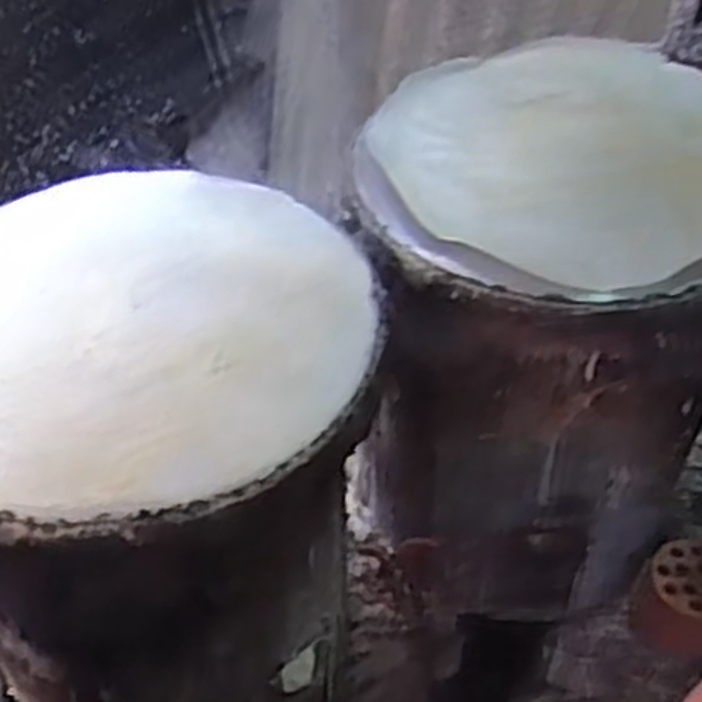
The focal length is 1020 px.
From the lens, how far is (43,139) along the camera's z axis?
170.7cm

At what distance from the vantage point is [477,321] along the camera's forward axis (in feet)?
2.793

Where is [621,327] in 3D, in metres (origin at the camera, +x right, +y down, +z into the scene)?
(0.220, -0.019, 0.841)

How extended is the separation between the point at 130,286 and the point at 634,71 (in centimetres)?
57.4

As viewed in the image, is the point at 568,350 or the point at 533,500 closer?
the point at 568,350

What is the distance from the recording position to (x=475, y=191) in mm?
910

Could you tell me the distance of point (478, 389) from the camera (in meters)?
0.909

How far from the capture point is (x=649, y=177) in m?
0.898

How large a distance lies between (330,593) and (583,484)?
0.873 feet

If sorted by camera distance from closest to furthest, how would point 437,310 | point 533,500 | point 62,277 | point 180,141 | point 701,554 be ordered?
point 62,277 < point 437,310 < point 533,500 < point 701,554 < point 180,141

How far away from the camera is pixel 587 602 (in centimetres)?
114.7

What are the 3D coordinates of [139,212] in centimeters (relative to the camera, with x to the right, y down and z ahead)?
(-17.1, -11.2, 83.2)

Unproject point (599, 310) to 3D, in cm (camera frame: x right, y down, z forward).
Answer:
(19.8, -3.1, 82.1)

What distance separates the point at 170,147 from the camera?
1.886 metres

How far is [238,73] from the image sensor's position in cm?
187.8

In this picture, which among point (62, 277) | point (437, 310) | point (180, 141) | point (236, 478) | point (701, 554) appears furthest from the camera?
point (180, 141)

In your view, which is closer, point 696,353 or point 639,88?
point 696,353

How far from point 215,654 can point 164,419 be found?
0.862ft

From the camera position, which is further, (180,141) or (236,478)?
(180,141)

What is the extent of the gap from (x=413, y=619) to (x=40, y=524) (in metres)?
0.594

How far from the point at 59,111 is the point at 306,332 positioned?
1099mm

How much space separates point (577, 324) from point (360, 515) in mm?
444

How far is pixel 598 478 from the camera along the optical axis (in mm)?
988
